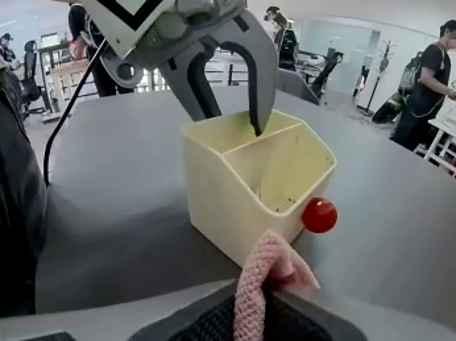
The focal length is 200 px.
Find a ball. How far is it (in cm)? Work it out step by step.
Position in the image: (319, 215)
Edge pixels: (311, 232), (327, 200)
Span in the image = √((327 - 311)² + (232 - 200)²) = 36 px
True span ≈ 3.1 cm
Distance from the camera = focal length × true span / span in the image = 200 × 3.1 / 36 = 17.2 cm
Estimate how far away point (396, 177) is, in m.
0.36
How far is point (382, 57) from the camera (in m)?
3.68
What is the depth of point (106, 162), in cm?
27.3
